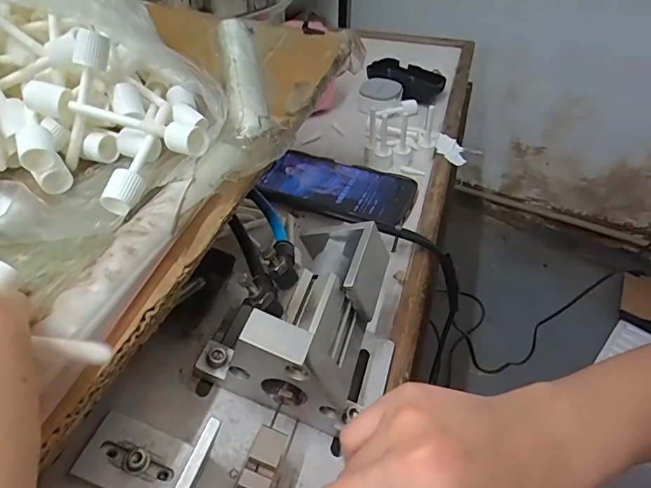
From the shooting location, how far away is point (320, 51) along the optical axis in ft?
1.30

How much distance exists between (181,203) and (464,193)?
56.44 inches

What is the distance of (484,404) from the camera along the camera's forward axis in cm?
21.6

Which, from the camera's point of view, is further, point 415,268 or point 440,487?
point 415,268

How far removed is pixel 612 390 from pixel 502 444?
0.09m

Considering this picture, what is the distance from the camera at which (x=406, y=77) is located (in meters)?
0.68

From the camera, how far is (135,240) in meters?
0.23

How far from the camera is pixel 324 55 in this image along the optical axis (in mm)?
392

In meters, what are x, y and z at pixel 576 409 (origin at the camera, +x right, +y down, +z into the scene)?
(0.121, 0.080, 0.222)

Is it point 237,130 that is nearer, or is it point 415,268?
point 237,130

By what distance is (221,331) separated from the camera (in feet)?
1.01

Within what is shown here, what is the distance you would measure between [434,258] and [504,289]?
1099 millimetres

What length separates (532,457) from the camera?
19.3 centimetres

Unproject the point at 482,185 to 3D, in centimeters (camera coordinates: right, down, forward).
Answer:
(52.1, -19.5, 153.2)

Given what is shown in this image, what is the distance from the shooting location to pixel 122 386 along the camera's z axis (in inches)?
10.47

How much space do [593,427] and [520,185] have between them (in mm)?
1359

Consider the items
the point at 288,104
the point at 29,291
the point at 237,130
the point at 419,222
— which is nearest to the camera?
the point at 29,291

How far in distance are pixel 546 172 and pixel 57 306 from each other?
4.641 feet

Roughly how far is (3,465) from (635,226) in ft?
4.98

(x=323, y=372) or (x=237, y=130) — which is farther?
(x=237, y=130)

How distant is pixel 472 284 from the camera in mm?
1423

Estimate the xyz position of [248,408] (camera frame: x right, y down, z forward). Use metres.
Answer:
(-0.047, 0.101, 0.283)

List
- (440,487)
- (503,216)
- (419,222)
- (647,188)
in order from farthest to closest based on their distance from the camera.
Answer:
(503,216)
(647,188)
(419,222)
(440,487)
